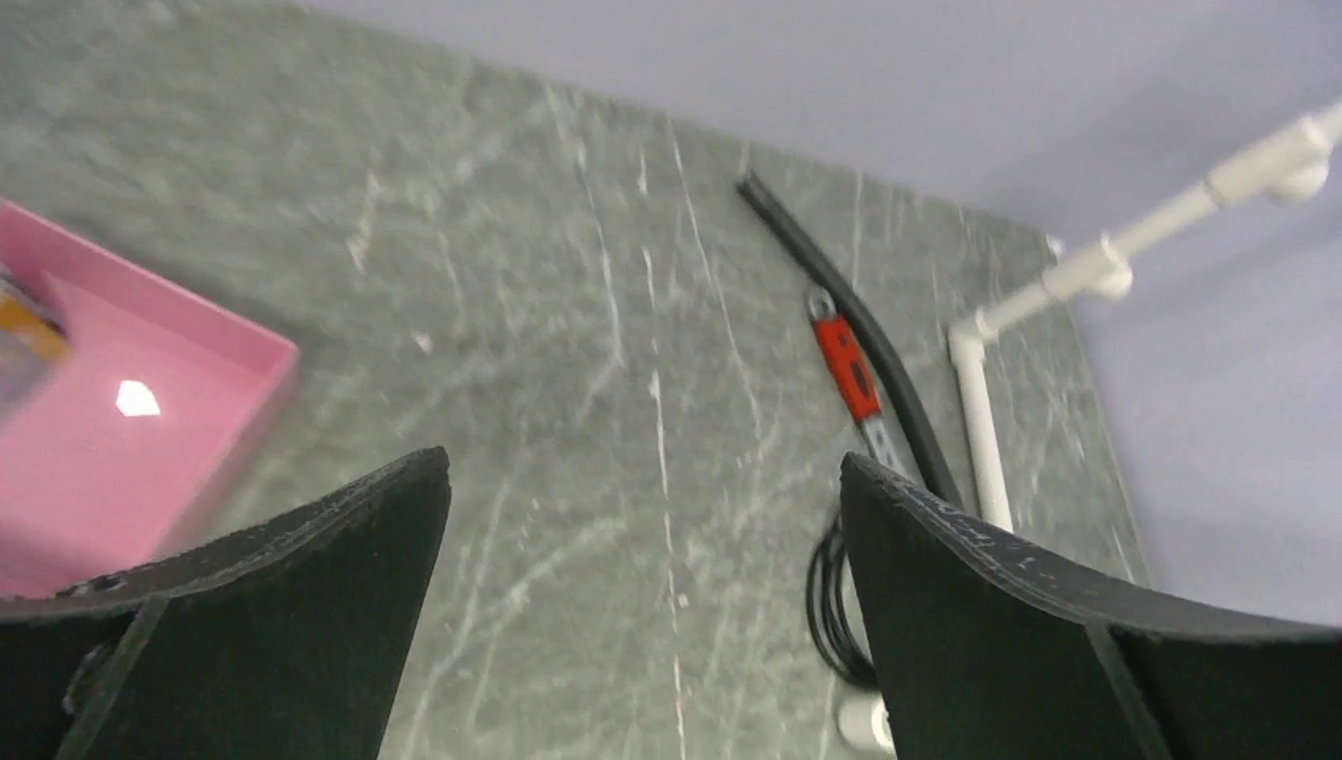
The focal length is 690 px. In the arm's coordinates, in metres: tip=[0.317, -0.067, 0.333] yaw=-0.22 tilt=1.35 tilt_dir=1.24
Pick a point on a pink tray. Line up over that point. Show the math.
Pink tray: at (114, 478)
Going straight down, the gripper lands at: (411, 612)
Error right in the image ≈ -0.165 m
Error up in the image ≈ 0.057 m
Image right, in the arm's axes = (cos(yaw), sin(yaw)) = (cos(-0.22), sin(-0.22)) = (0.976, -0.218)
Image up, in the arm's axes = (-sin(yaw), cos(yaw)) = (0.218, 0.976)
Move = error right * image right + error up * image up = -0.165 * (0.976, -0.218) + 0.057 * (0.218, 0.976) = (-0.149, 0.092) m
Goal = tip + move = (0.317, -0.067) + (-0.149, 0.092) = (0.168, 0.025) m
Length of the move = sqrt((-0.149)^2 + 0.092^2) = 0.175 m
Lined up before the move (within 0.02 m)? 0.175 >= 0.02, so no
